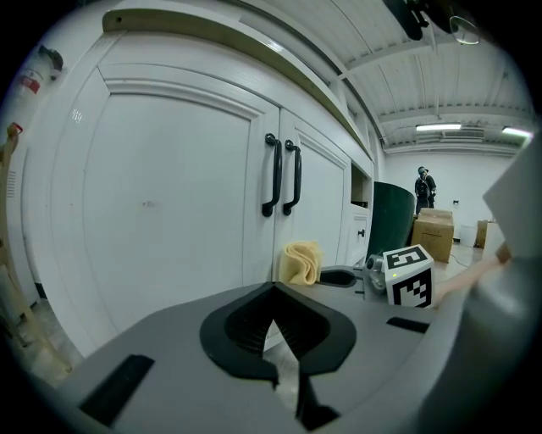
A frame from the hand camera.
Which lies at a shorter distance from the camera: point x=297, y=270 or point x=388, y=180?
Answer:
Point x=297, y=270, I think.
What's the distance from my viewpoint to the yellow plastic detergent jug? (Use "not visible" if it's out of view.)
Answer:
not visible
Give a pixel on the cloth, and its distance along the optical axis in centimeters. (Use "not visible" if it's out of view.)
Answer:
x=301, y=262, 16.4 cm
